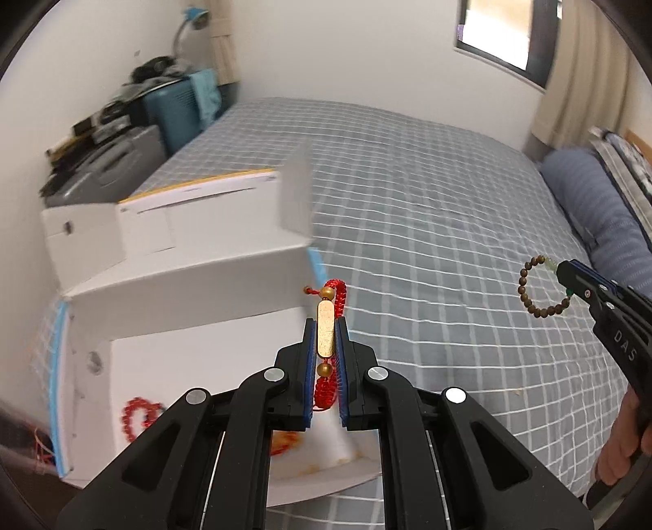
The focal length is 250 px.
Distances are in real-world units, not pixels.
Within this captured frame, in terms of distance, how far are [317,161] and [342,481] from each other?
718mm

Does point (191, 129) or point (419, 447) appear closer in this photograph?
point (419, 447)

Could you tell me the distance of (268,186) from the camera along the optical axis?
456mm

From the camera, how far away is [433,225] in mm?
520

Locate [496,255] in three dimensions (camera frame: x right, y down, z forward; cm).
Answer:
(39.0, -2.9, 47.1)

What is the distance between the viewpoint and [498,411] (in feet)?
0.820

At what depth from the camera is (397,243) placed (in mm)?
464

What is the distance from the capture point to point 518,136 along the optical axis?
82.5 cm

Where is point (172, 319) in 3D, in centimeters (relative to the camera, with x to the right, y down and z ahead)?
(-20.5, 7.0, 29.1)

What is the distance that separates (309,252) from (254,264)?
61 millimetres

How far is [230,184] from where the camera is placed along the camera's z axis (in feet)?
1.416

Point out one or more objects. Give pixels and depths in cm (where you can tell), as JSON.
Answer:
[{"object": "gold bar", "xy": [326, 332], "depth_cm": 11.6}, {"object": "brown bracelet", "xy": [538, 290]}, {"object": "open white box", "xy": [196, 285], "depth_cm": 25.9}]

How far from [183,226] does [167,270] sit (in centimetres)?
23.4

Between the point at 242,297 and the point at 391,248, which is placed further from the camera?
the point at 391,248

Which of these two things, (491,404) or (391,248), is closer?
(491,404)

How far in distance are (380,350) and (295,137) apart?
0.754m

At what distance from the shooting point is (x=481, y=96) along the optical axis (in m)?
0.760

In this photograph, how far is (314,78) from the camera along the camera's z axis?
34.91 inches
